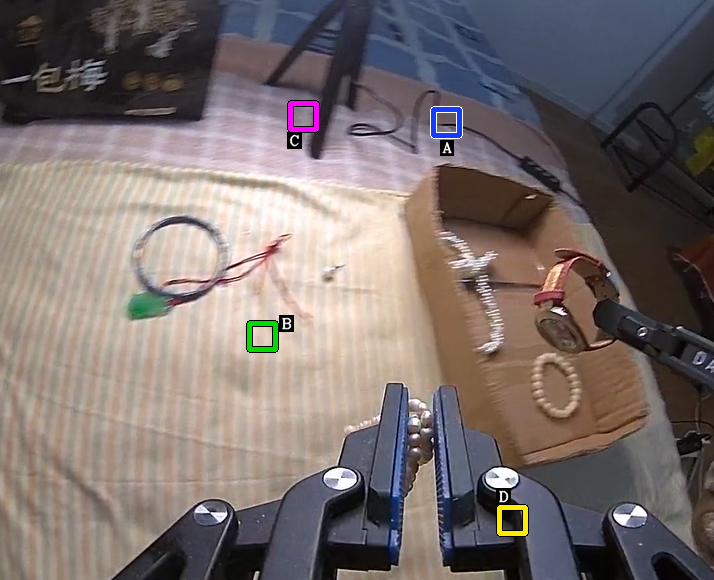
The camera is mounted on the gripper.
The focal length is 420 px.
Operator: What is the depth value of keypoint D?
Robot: 2.6in.
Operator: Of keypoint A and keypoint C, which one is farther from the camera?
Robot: Keypoint A.
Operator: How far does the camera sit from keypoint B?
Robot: 11.2in.
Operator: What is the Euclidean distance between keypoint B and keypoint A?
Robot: 16.1in.
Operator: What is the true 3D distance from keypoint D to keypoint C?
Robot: 17.5in.
